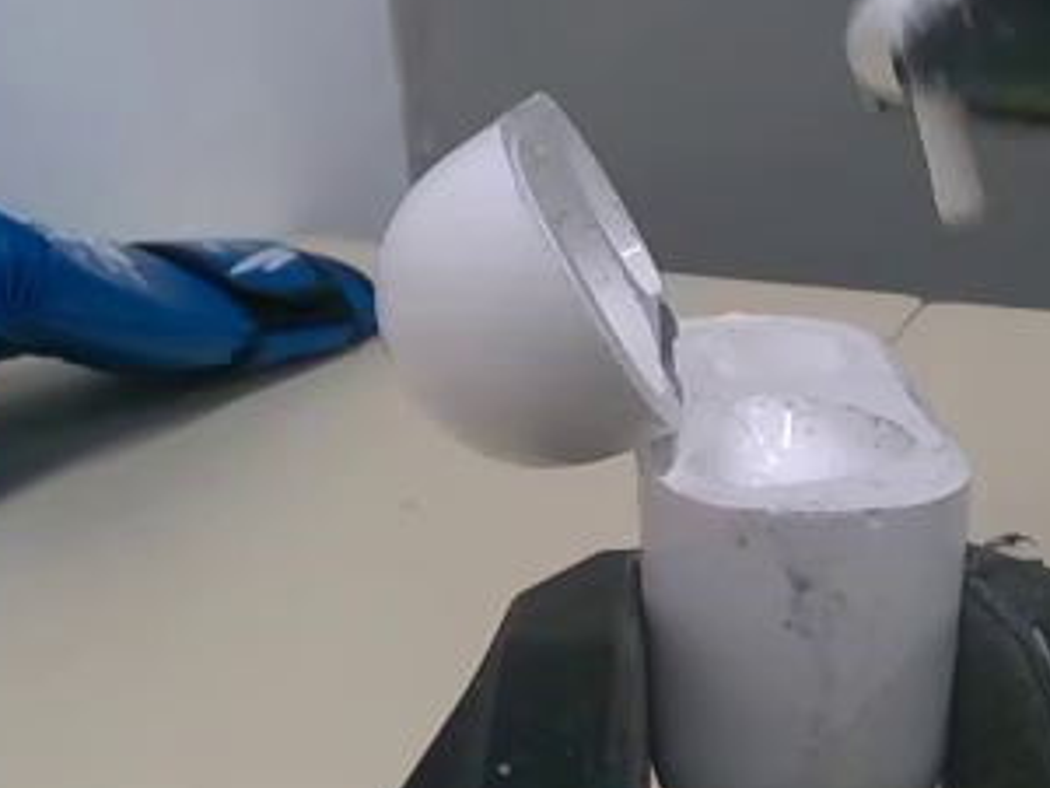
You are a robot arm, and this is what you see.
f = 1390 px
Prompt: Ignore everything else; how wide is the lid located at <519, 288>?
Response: about 19 millimeters

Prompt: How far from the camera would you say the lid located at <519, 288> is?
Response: about 87 millimeters

